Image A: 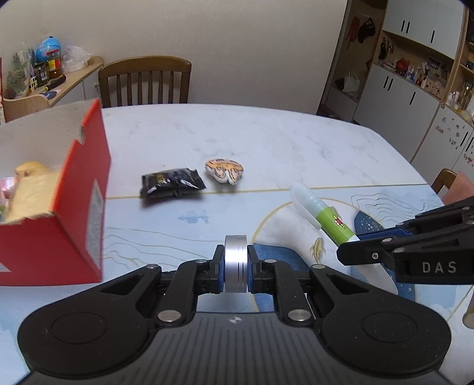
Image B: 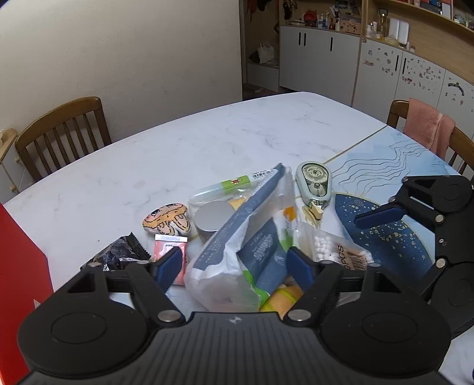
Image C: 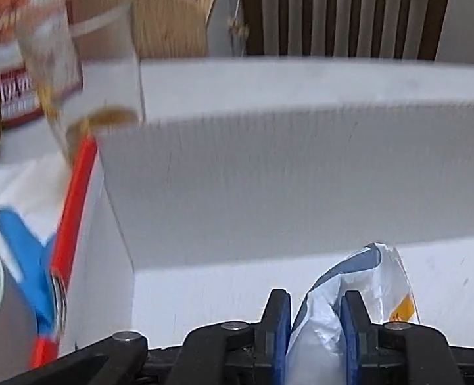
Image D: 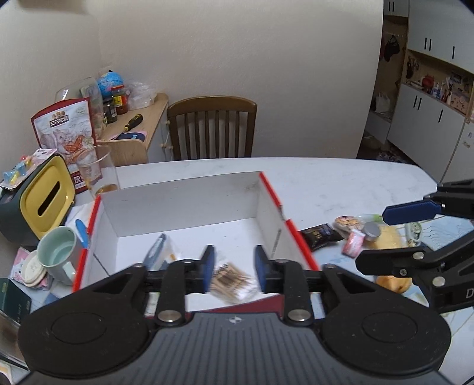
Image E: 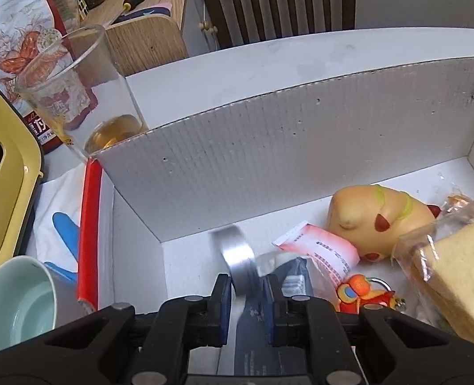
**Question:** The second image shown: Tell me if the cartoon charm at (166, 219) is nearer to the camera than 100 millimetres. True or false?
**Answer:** False.

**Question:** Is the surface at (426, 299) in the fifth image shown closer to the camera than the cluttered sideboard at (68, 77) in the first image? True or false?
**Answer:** True.

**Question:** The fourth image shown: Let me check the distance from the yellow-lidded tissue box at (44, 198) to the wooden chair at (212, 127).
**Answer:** Approximately 953 millimetres.

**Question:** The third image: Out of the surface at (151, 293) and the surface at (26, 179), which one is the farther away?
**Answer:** The surface at (26, 179).

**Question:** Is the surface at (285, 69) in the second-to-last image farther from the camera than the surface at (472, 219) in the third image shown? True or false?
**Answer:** True.

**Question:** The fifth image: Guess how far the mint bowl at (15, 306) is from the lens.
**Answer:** Approximately 204 millimetres.

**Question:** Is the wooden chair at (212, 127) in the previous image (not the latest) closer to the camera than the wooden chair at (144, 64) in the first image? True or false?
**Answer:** False.

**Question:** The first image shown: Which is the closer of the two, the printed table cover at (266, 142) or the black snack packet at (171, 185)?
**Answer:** The black snack packet.

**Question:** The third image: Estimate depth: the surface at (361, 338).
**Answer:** Approximately 106 millimetres.

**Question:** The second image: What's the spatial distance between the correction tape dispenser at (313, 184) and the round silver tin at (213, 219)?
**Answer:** Approximately 145 millimetres.

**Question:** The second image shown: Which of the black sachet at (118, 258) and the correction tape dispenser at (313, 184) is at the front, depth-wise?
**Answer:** The black sachet.

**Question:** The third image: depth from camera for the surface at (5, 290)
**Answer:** Approximately 211 millimetres.

